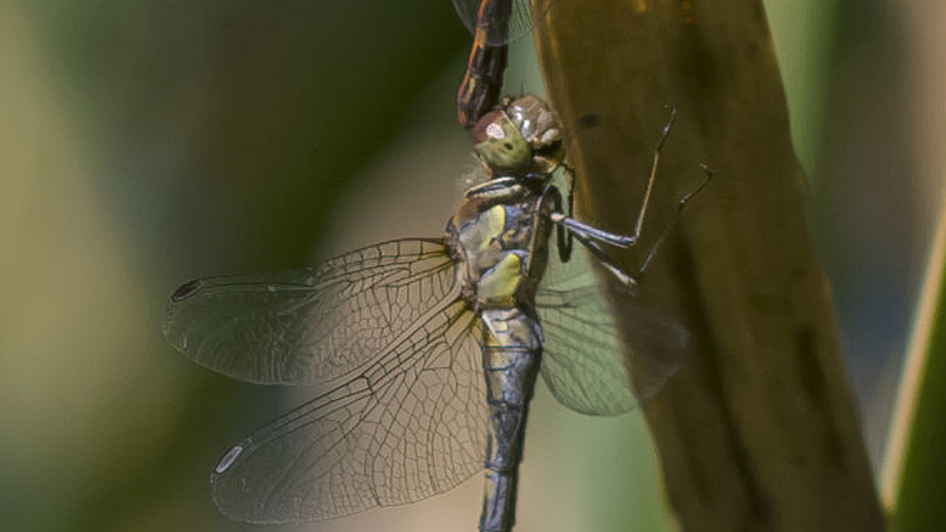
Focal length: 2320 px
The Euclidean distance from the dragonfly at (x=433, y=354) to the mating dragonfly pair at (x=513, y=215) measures 1.8 cm.
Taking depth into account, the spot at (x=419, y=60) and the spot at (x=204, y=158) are 2.6 cm apart.
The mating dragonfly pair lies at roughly 15.5 cm from the camera.
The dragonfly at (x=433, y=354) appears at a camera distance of 16.8 cm.
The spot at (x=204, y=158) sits 21.0 cm from the camera.
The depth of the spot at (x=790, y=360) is 10.6 cm.
